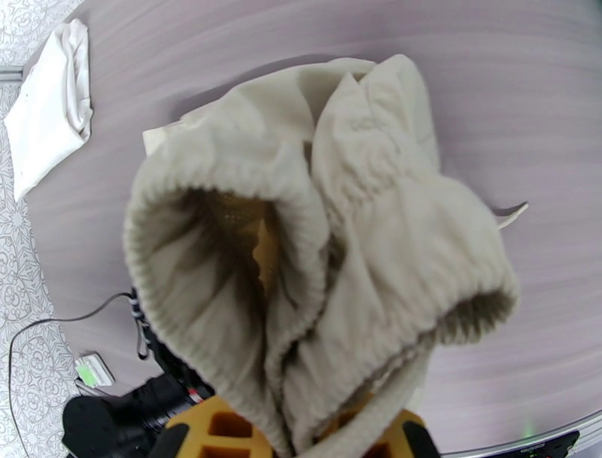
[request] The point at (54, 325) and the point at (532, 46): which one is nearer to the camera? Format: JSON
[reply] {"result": "point at (532, 46)"}
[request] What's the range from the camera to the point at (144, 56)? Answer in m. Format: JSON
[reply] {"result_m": 0.277}
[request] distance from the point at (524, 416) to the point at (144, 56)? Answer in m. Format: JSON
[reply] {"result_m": 0.613}
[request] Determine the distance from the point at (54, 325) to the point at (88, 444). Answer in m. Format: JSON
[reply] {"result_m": 0.536}
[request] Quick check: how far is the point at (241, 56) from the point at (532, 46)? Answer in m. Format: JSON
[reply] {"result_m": 0.266}
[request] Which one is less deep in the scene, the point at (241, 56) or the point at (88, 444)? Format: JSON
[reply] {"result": "point at (88, 444)"}
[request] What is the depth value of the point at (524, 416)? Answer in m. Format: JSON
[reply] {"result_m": 0.251}
